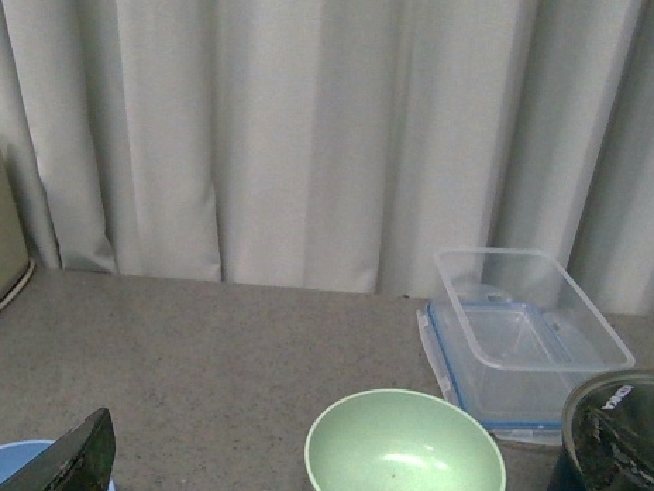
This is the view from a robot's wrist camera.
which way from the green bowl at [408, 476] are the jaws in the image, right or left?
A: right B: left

B

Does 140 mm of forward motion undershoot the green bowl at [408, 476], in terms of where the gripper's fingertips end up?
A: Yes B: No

A

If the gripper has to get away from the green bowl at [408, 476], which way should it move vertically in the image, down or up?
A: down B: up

B

